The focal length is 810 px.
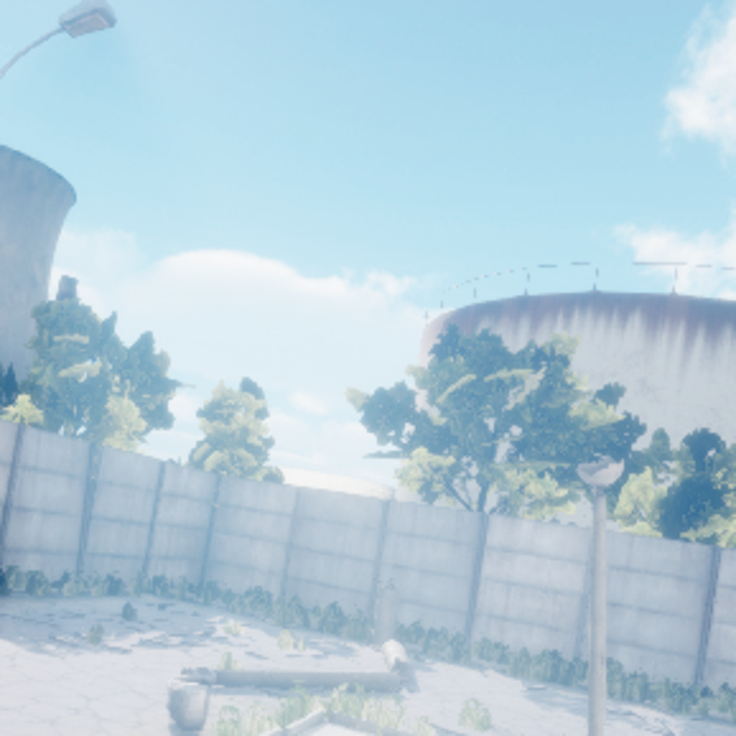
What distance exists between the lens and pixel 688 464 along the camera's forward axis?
2779 cm

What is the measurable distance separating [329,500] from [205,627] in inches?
330

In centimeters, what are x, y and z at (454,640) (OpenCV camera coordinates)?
(220, 713, 2050)

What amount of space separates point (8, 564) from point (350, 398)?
40.4 feet

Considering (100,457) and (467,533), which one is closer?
(100,457)

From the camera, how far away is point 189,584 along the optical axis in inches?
926

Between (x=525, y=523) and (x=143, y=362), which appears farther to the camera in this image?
(x=143, y=362)

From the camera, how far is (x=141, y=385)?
25.0 meters

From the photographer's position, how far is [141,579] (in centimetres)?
2085

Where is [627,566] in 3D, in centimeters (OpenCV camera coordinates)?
(672, 535, 2151)

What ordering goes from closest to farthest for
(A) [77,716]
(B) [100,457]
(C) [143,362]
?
(A) [77,716] < (B) [100,457] < (C) [143,362]

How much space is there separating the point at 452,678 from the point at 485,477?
1005 cm

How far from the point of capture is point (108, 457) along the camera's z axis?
67.0 ft

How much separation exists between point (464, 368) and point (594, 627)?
19611 millimetres

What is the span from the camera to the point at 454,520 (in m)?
23.0

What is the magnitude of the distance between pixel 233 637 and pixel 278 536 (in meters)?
9.16

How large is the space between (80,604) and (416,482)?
12.0 meters

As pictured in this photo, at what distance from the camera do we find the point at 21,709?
8.19 m

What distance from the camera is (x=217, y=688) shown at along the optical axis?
36.1 feet

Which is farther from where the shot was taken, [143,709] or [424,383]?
[424,383]

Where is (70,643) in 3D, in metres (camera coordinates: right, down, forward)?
(-4.78, 4.42, 12.11)

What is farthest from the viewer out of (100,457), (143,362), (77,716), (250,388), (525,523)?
(250,388)

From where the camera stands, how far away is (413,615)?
22811 millimetres
